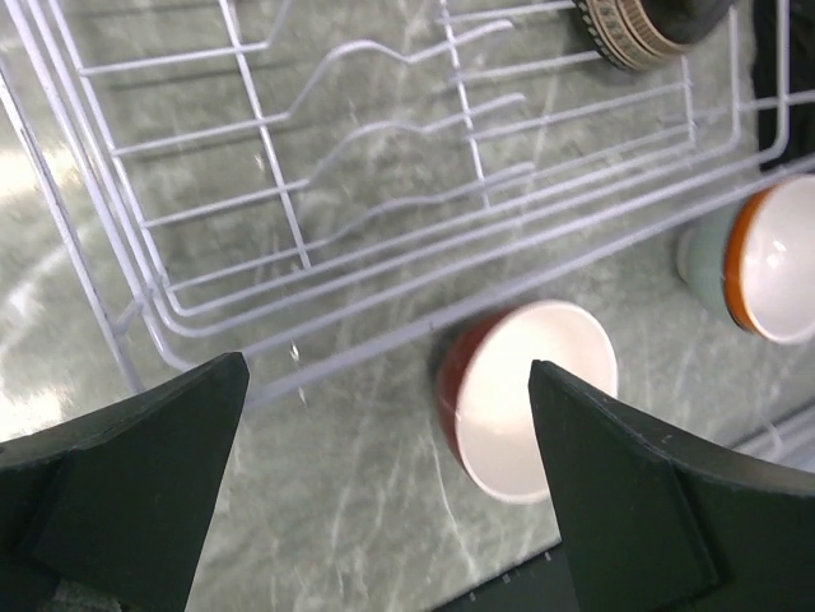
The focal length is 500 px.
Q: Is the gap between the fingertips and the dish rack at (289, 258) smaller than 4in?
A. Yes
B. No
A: B
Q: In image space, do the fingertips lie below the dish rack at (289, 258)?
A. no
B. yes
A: B
